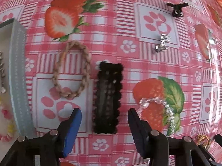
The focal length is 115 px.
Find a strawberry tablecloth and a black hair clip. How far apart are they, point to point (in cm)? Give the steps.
Strawberry tablecloth: pixel (140, 32), depth ≈ 13.8 cm
Black hair clip: pixel (107, 97), depth ≈ 12.3 cm
Difference in the image plane ≈ 9.4 cm
Depth difference = 13.8 − 12.3 = 1.5 cm
Distance = √(difference in the image plane² + depth difference²) = √(9.4² + 1.5²) = 9.5 cm
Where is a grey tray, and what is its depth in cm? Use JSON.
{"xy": [18, 73], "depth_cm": 10.2}
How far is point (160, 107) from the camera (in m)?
0.134
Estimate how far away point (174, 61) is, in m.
0.141
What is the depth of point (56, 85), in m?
0.121
